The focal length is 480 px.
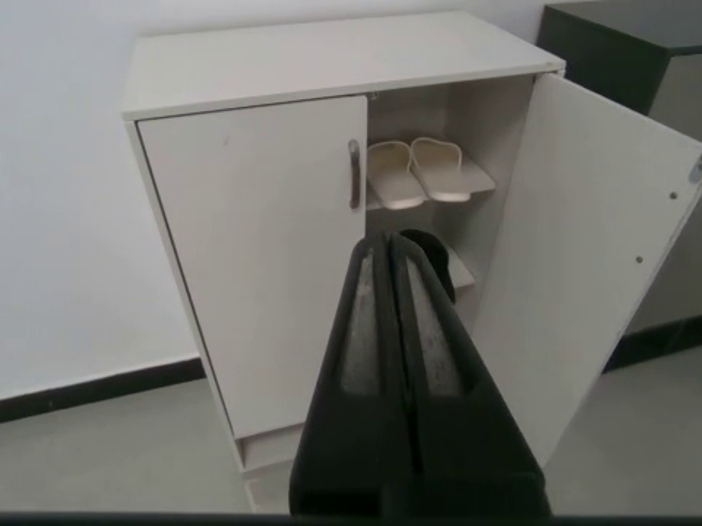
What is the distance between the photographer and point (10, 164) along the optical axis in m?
0.835

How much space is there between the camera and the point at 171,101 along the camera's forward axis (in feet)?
1.791

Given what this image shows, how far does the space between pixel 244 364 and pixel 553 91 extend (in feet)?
2.193

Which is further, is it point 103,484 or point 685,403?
point 685,403

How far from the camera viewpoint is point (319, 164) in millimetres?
643

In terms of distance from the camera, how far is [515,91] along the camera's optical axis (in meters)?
0.762

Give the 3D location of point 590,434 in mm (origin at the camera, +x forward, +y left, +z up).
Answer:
(1207, -607, -438)

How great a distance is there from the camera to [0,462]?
1117 millimetres

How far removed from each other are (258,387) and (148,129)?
0.543 meters

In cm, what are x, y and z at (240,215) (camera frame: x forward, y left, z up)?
(65.4, 15.3, 6.5)

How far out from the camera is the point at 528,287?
882 millimetres

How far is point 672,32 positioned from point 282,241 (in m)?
0.741

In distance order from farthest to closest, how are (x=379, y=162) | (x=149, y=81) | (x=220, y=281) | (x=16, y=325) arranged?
(x=16, y=325) > (x=379, y=162) > (x=220, y=281) > (x=149, y=81)

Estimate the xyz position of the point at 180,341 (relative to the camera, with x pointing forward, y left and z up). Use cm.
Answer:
(120.6, 43.6, -19.9)

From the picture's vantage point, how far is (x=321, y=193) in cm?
67.1

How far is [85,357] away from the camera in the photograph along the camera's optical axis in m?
1.150

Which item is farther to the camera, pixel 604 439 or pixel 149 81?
pixel 604 439

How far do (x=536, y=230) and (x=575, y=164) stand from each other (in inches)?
5.42

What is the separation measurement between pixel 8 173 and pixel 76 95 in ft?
0.647

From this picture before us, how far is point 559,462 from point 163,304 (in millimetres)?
1023

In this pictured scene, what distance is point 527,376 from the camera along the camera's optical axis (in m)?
0.953

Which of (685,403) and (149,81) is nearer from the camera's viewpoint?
(149,81)

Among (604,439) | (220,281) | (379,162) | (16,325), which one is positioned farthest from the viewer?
(604,439)
